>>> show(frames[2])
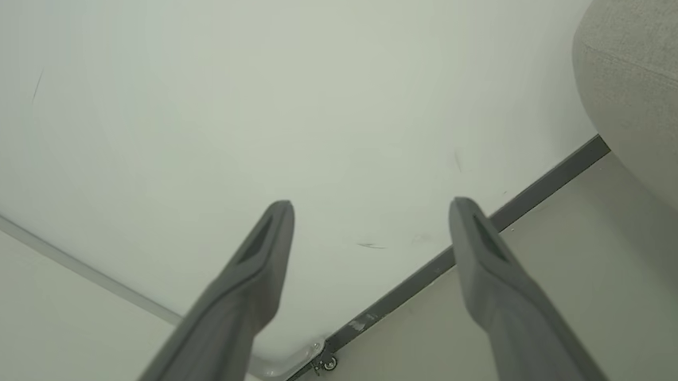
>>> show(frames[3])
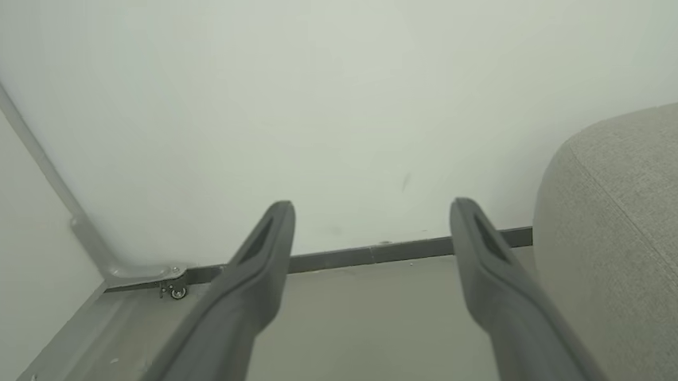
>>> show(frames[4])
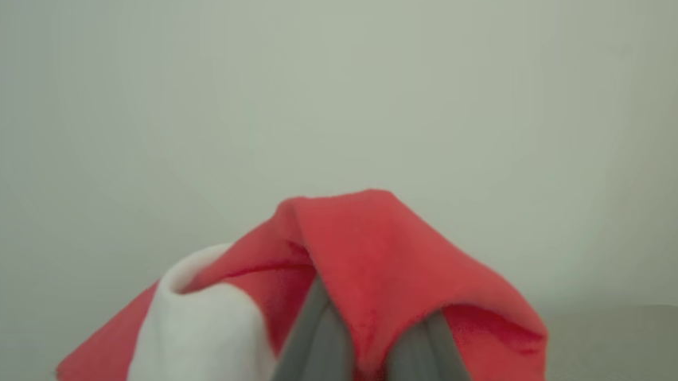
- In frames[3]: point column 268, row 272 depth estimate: 3.4 inches
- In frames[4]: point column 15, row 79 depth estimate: 20.7 inches
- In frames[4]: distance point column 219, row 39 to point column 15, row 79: 10.8 inches
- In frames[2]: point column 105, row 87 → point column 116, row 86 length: 0.8 inches
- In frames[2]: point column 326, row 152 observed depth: 29.9 inches
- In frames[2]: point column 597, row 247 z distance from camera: 25.0 inches
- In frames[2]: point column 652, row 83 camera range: 12.2 inches
